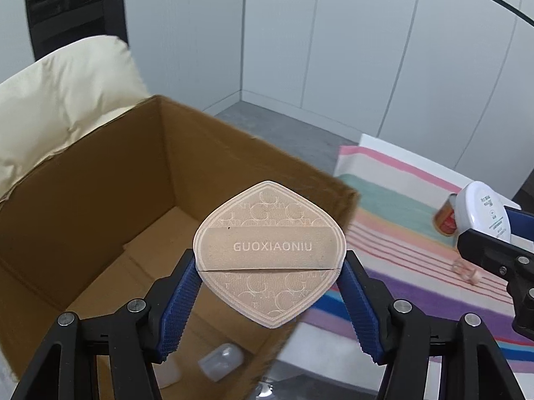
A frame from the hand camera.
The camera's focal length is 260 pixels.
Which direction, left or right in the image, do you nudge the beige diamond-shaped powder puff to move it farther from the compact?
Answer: Left.
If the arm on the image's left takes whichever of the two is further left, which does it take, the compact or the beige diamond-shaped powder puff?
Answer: The beige diamond-shaped powder puff.
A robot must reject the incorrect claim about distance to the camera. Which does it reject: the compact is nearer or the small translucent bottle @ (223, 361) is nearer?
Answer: The small translucent bottle is nearer.
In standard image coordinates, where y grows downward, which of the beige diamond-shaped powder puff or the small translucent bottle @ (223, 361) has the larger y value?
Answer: The small translucent bottle.
